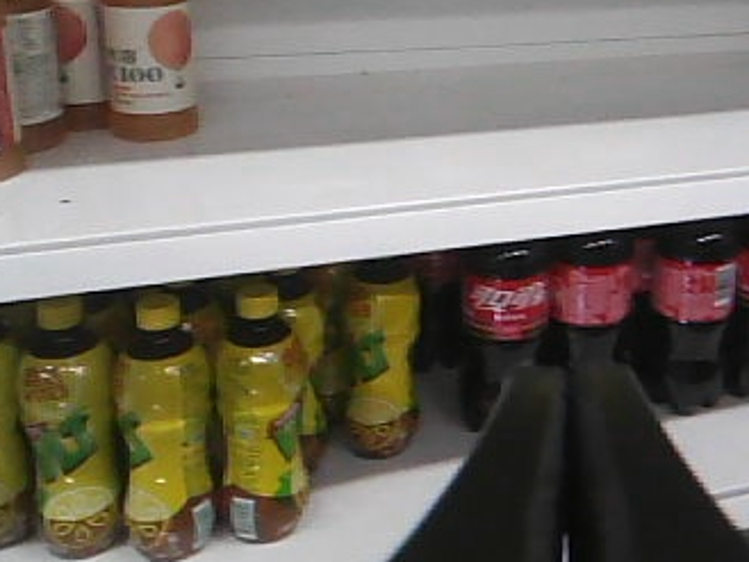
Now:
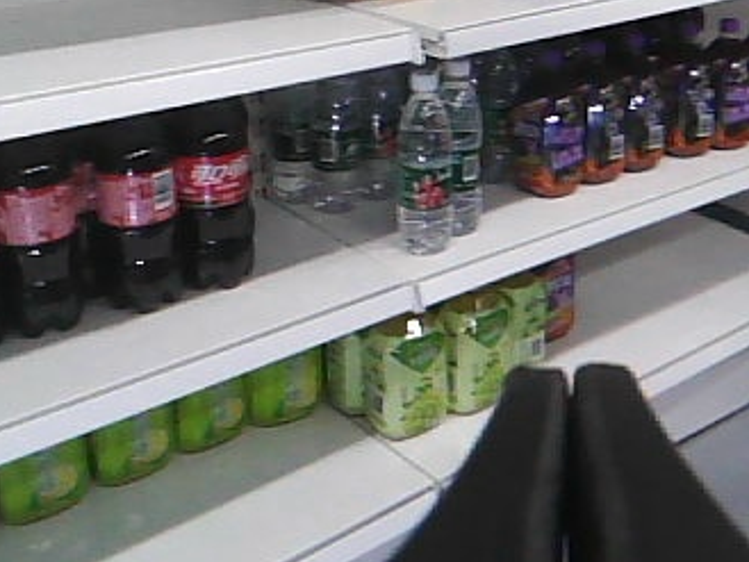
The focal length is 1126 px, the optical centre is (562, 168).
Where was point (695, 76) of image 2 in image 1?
out of view
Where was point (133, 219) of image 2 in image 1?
[688, 313]
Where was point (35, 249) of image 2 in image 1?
[587, 330]
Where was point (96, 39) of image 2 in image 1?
[685, 111]
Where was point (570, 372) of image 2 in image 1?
out of view
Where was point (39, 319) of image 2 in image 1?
hidden
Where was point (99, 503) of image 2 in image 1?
out of view
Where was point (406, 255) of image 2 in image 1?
out of view
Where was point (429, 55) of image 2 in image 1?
out of view
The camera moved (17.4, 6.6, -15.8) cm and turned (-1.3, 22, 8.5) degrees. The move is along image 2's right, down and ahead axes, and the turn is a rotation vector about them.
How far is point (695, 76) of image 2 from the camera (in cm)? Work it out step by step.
Match in image 1: out of view, so can't triangulate
Depth by eye ≈ 166.9 cm
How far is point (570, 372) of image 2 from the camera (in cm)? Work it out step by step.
Match in image 1: out of view, so can't triangulate
Depth by eye ≈ 159.9 cm
